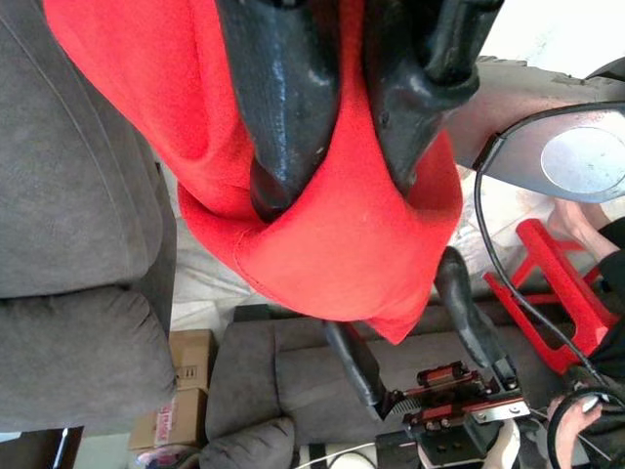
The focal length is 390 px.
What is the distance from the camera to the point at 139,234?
2.142 ft

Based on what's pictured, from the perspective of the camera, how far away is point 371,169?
6.1 cm

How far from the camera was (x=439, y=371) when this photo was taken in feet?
0.782

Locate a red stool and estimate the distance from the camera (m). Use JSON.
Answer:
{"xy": [570, 288], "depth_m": 1.202}

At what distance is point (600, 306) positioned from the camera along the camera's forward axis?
1163mm

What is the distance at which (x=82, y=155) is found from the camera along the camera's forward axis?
0.511 m

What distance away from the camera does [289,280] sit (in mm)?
83

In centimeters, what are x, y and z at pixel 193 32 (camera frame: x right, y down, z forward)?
(-2.1, -3.4, 6.6)

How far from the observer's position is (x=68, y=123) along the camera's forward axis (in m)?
0.480

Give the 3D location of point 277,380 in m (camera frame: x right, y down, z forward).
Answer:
(-0.120, 0.472, 1.244)

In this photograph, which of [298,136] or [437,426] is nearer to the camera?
[298,136]

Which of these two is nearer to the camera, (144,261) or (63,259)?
(63,259)

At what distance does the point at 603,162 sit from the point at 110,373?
706 mm

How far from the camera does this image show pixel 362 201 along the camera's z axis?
63 mm

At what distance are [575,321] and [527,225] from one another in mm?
337

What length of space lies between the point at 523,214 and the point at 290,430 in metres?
1.032

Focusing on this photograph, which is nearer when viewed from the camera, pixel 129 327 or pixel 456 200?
pixel 456 200

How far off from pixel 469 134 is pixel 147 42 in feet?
0.857

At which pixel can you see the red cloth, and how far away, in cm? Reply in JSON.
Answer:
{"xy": [332, 254], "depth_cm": 7.2}
